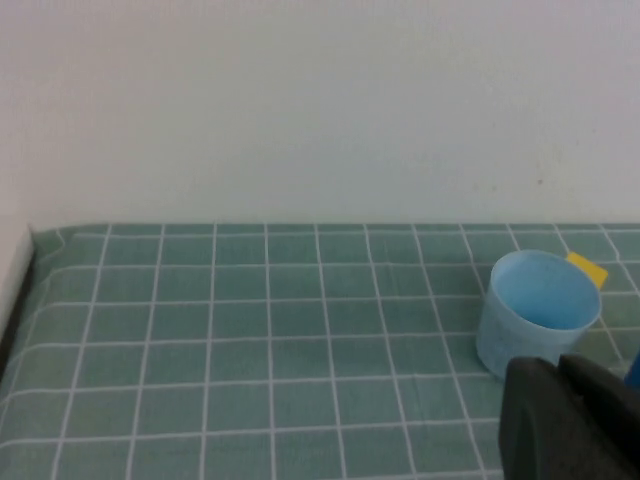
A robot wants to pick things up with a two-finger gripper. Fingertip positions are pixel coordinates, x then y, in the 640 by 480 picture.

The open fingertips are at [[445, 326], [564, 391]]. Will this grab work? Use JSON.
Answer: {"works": false, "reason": "slips"}

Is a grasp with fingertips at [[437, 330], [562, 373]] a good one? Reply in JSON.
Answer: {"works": false, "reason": "slips"}

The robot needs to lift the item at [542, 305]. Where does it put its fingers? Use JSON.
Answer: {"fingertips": [[478, 286], [592, 340]]}

